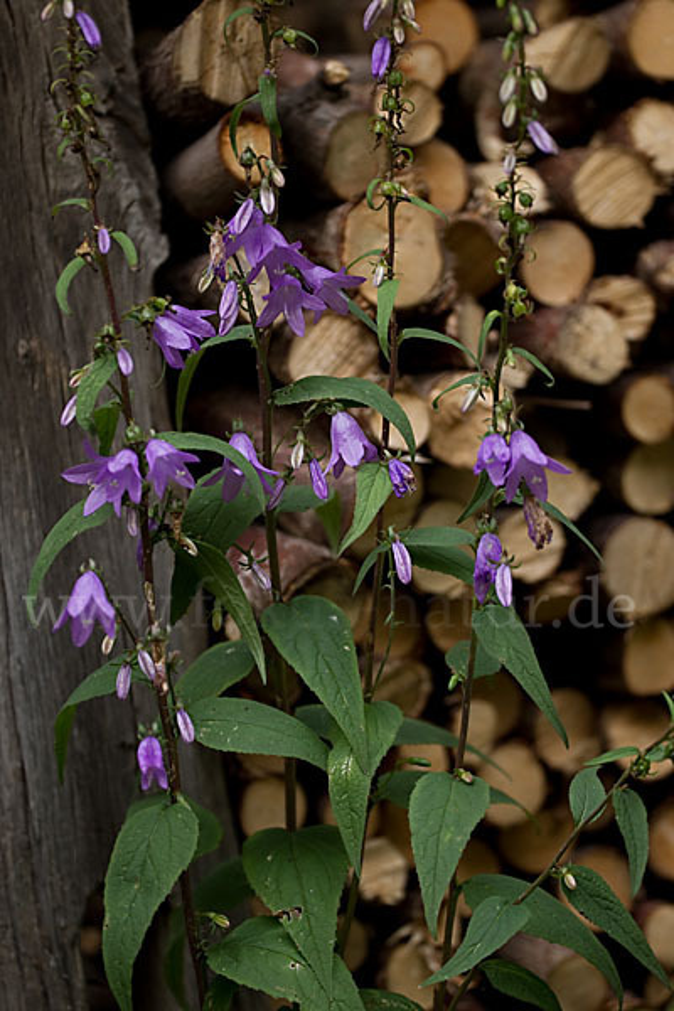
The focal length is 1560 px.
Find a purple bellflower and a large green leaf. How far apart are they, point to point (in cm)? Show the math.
Purple bellflower: at (108, 479), depth: about 61.1 cm
Large green leaf: at (322, 659), depth: about 66.0 cm
Difference in the image plane: about 11.2 cm
Depth difference = 66.0 - 61.1 = 4.9 cm
Total distance = sqrt(difference in the image plane^2 + depth difference^2) = sqrt(11.2^2 + 4.9^2) = 12.2 cm
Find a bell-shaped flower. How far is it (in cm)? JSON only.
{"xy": [86, 609], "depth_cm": 61.5}
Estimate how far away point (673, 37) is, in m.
0.971
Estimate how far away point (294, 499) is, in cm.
70.7
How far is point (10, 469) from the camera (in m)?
0.812
